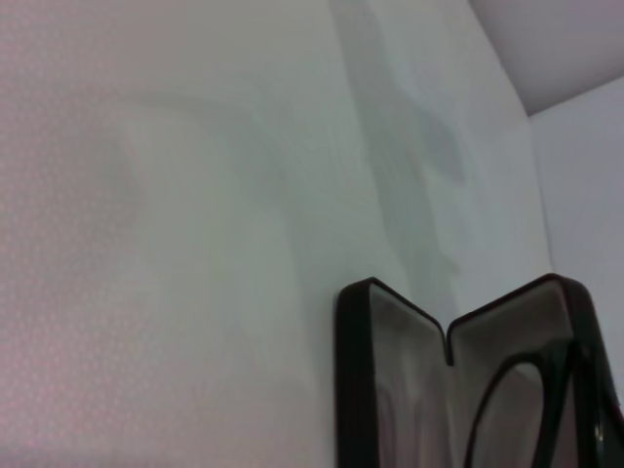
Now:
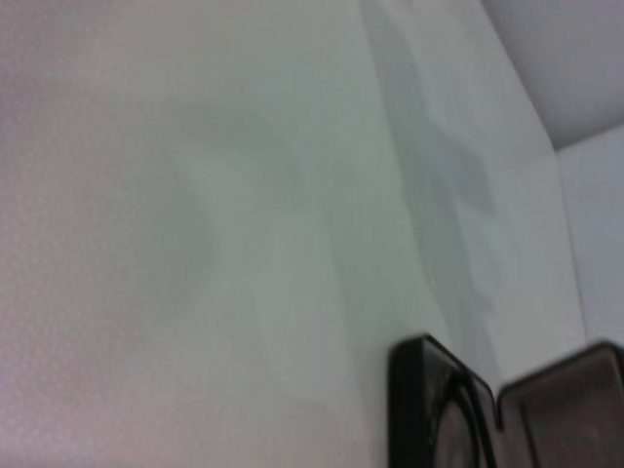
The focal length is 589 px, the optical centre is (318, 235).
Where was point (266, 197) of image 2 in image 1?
[198, 132]
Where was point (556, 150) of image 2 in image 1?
[529, 115]
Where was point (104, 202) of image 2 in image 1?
[4, 121]
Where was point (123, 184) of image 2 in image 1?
[26, 104]
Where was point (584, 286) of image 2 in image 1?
[555, 247]
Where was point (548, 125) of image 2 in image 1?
[519, 88]
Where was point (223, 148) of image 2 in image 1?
[147, 78]
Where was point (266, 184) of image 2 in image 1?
[198, 119]
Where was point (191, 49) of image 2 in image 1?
out of view
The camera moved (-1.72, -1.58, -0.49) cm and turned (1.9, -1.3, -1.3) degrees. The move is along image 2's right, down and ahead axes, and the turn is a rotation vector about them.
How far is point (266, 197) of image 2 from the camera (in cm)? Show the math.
In image 1: (198, 132)
Lens distortion: small
With the camera's turn undone = (198, 132) rotated by (-1.9, 1.3, 1.3) degrees = (215, 150)
Parallax in x = 215 − 266 = -51 px
Pixels from centre = 215 − 318 = -103 px
Depth = (focal length × move right − pixels from centre × move ahead) / parallax = (589 × (-1.72) − (-103) × (-0.49)) / (-51) = (-1013.08 − 50.47) / (-51) = -1063.55 / (-51) = 20.9 cm
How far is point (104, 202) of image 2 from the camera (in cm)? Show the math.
In image 1: (4, 121)
Lens distortion: small
With the camera's turn undone = (4, 121) rotated by (-1.9, 1.3, 1.3) degrees = (25, 136)
Parallax in x = 25 − 104 = -79 px
Pixels from centre = 25 − 318 = -293 px
Depth = (focal length × move right − pixels from centre × move ahead) / parallax = (589 × (-1.72) − (-293) × (-0.49)) / (-79) = (-1013.08 − 143.57) / (-79) = -1156.65 / (-79) = 14.6 cm
